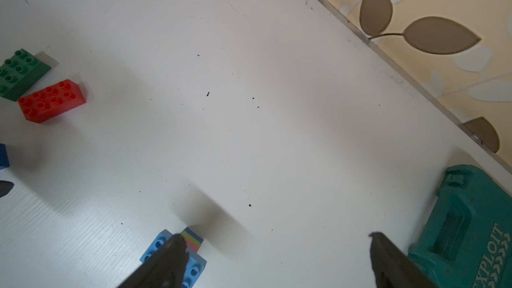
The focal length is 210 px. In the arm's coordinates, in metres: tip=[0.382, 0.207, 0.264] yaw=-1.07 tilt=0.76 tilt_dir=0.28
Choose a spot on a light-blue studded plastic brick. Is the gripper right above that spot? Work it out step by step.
Light-blue studded plastic brick: at (196, 264)
Where the gripper would land: (239, 209)
Offset right in the picture ≈ -0.051 m
Offset up in the picture ≈ -0.052 m
Picture right, in the arm's axes = (cos(yaw), sin(yaw)) = (cos(-1.07), sin(-1.07)) = (0.480, -0.877)
Picture up, in the arm's axes = (-sin(yaw), cos(yaw)) = (0.877, 0.480)
Move = offset right × picture right + offset up × picture up = -0.051 × (0.480, -0.877) + (-0.052) × (0.877, 0.480) = (-0.070, 0.020) m
Target = tip + move = (0.382, 0.207) + (-0.070, 0.020) = (0.312, 0.227) m
Distance to move = √((-0.070)² + 0.020²) = 0.073 m
Lined up (within 0.02 m)? 0.073 ≥ 0.02, so no
